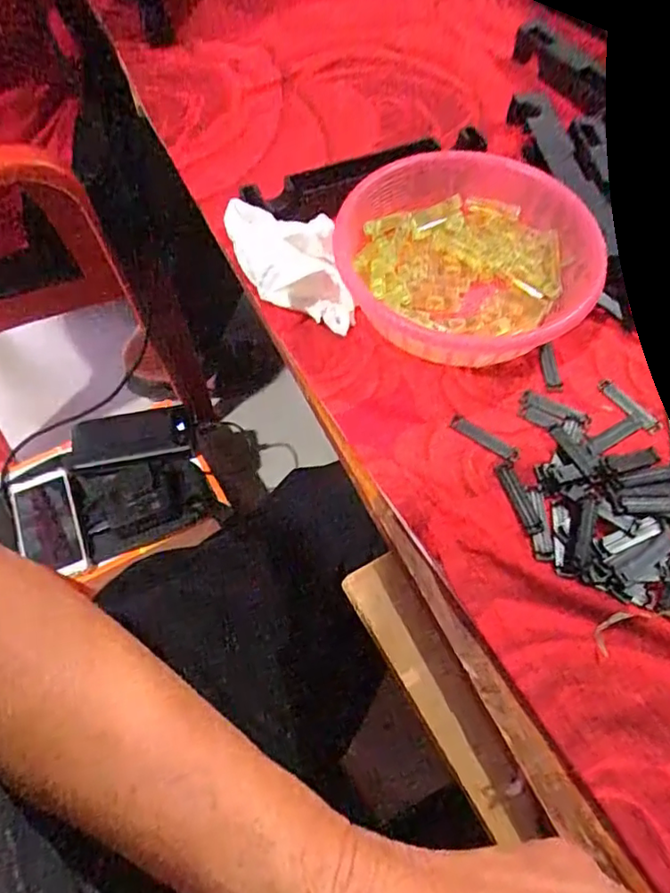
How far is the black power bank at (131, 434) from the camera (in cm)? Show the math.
Edges: (71, 449), (191, 427)
True size ≈ 15.8 cm
Size in the image = √((191 − 71)² + (449 − 427)²) = 122 px
Focal length ≈ 580 px
Depth = focal length × true size ÷ size in the image = 580 × 15.8 ÷ 122 = 75.1 cm
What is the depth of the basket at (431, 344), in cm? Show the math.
Edges: (333, 254), (607, 254)
True size ≈ 18.8 cm
Size in the image = 607 − 333 = 274 px
Depth = focal length × true size ÷ size in the image = 580 × 18.8 ÷ 274 = 39.8 cm
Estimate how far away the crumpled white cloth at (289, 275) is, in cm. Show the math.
Edges: (232, 199), (344, 336)
True size ≈ 11.7 cm
Size in the image = √((344 − 232)² + (336 − 199)²) = 177 px
Depth = focal length × true size ÷ size in the image = 580 × 11.7 ÷ 177 = 38.3 cm
